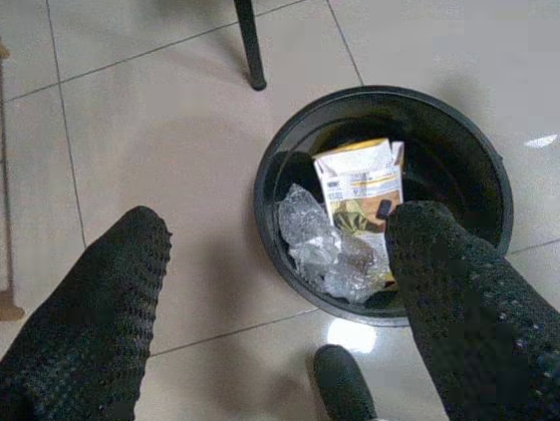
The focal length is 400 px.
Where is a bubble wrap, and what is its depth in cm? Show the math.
Position in the image: (339, 264)
Edges: (278, 211), (371, 294)
Apparent size = √((371 - 278)² + (294 - 211)²) = 125 px
Actual size ≈ 16.1 cm
Depth = focal length · actual size / apparent size = 400 · 16.1 / 125 = 51.5 cm
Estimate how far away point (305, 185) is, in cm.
56.0
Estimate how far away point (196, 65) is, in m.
0.770
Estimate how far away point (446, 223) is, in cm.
8.2
